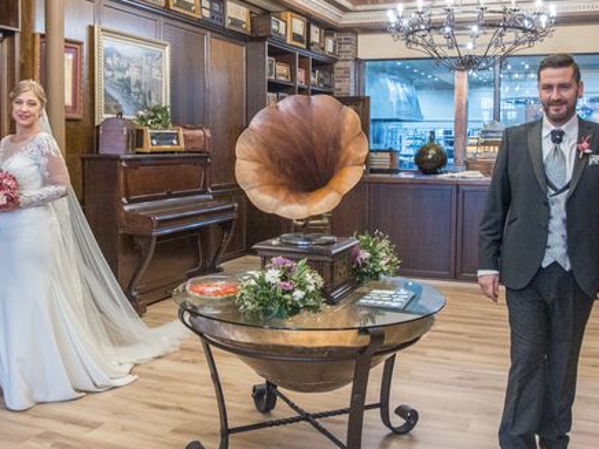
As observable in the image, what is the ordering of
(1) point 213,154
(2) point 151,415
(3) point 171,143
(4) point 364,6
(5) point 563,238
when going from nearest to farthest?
1. (5) point 563,238
2. (2) point 151,415
3. (3) point 171,143
4. (1) point 213,154
5. (4) point 364,6

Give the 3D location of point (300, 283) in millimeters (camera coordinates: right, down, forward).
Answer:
(2, 200, 2417)

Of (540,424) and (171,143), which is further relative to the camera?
(171,143)

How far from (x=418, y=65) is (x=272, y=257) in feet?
24.6

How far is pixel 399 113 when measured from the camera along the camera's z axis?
970 cm

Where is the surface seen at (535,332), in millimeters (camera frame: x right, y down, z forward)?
(807, 371, 2449)

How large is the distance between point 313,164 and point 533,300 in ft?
3.05

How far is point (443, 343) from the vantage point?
437 cm

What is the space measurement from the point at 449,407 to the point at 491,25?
3.98 metres

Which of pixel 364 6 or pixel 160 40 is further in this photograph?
pixel 364 6

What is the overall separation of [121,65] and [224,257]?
2.42m

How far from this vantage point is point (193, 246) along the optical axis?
602 centimetres

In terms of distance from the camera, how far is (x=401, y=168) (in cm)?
973

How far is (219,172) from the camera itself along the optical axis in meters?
7.10

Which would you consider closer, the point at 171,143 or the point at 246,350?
the point at 246,350

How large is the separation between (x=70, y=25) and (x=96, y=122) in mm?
728

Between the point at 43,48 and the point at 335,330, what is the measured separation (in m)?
3.35

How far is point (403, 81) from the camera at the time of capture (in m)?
9.67

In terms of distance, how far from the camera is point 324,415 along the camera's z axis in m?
2.81

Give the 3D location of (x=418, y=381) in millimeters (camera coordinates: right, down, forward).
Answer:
(610, 803, 3680)

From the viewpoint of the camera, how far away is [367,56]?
370 inches

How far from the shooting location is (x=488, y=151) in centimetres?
723

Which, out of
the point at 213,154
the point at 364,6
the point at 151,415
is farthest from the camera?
the point at 364,6
